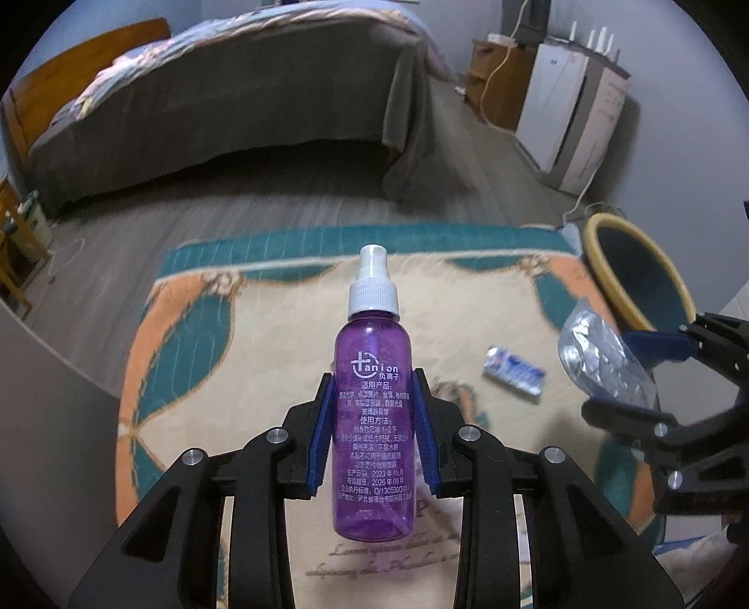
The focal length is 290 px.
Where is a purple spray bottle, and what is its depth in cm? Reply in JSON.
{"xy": [373, 438], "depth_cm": 9.1}
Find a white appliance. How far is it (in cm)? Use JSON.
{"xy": [565, 110], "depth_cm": 64.2}
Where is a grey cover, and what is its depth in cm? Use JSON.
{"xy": [336, 79], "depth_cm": 51.1}
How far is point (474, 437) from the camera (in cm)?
7.4
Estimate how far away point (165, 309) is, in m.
0.231
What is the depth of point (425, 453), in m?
0.076
